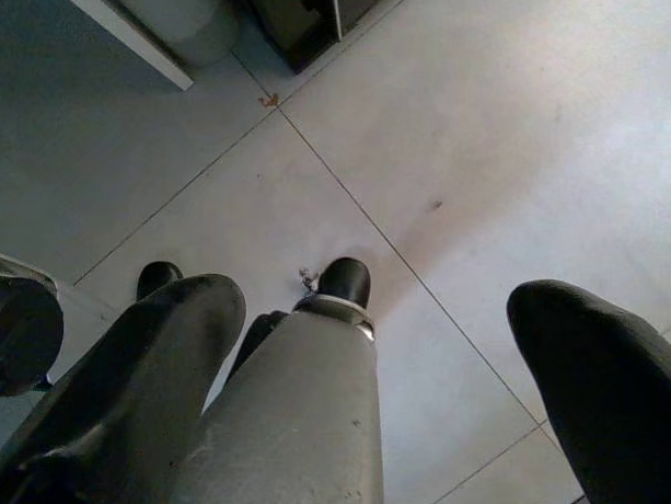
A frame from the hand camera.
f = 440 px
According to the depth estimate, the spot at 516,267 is 23.9 inches from the camera.
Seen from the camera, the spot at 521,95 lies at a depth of 23.0 inches.
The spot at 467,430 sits 24.7 inches from the camera.
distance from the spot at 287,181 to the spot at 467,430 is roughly 17.1 inches
